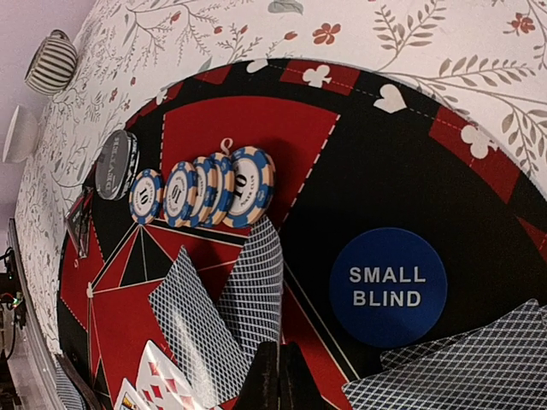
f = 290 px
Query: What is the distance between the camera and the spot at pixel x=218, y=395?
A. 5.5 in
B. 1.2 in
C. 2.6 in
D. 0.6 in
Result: A. 5.5 in
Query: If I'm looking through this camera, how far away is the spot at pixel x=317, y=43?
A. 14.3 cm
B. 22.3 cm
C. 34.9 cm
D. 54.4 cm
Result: A. 14.3 cm
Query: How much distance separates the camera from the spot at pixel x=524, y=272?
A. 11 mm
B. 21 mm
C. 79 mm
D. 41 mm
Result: C. 79 mm
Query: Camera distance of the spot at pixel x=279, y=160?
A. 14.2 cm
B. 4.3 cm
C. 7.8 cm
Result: A. 14.2 cm
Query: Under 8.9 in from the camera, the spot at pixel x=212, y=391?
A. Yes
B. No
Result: A. Yes
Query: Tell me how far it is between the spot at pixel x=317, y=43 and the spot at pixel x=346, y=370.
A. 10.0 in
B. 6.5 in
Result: B. 6.5 in
